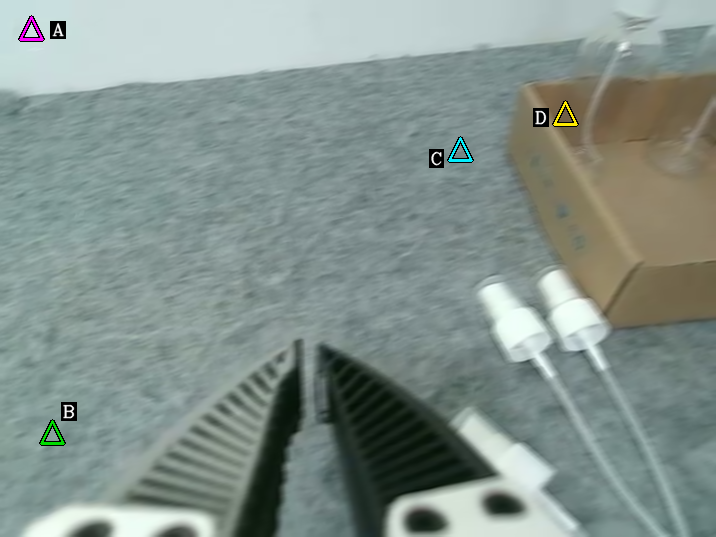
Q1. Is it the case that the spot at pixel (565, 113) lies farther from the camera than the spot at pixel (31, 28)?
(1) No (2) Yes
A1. (1)

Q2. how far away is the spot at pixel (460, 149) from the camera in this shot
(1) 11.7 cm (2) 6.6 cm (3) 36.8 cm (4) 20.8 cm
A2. (3)

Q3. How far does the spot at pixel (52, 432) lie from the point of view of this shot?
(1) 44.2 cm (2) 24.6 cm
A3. (2)

